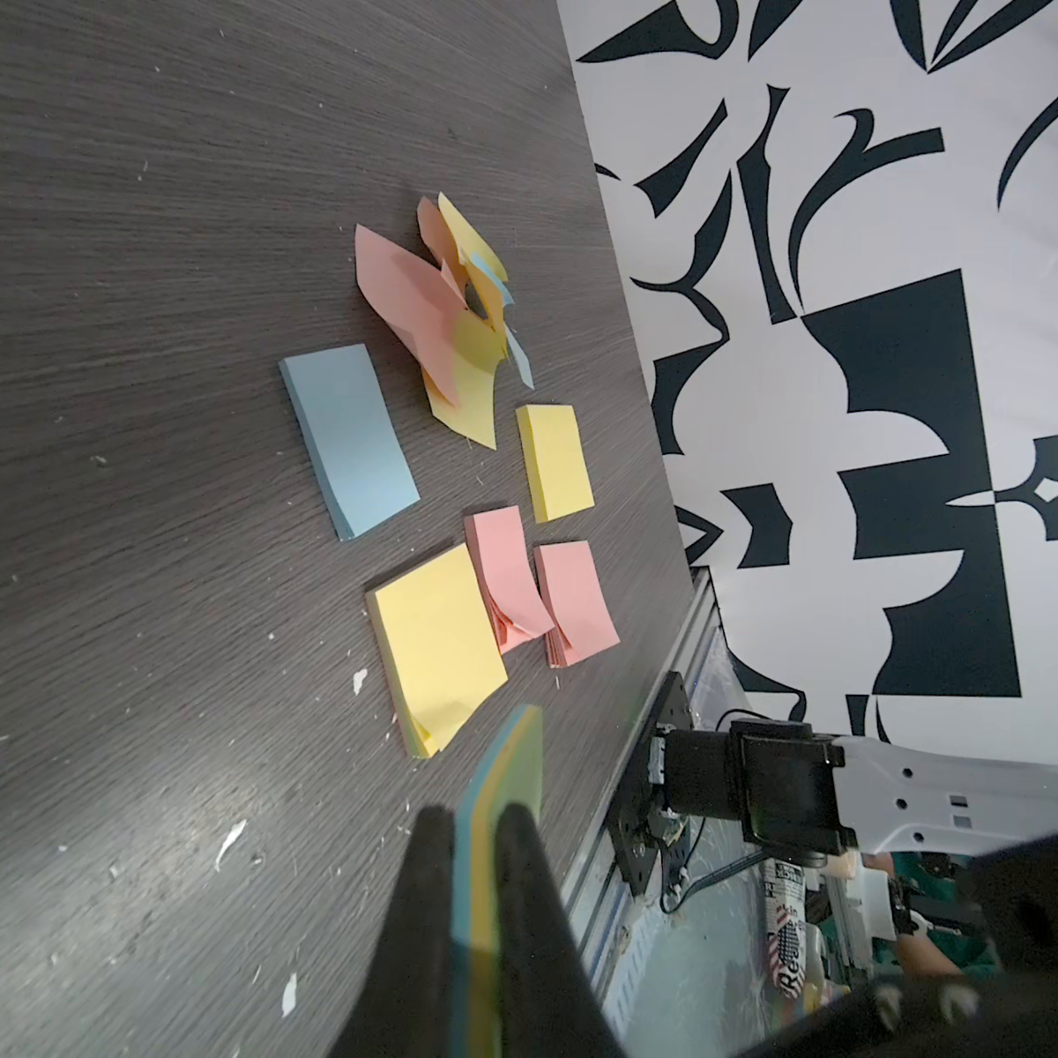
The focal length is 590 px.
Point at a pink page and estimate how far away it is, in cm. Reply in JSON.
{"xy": [514, 604], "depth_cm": 35.1}
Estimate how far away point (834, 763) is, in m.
0.401
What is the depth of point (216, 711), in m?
0.203
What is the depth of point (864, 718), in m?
0.719
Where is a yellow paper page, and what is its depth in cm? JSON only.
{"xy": [562, 494], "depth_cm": 43.1}
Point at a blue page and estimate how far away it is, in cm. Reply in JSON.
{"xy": [361, 468], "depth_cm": 27.0}
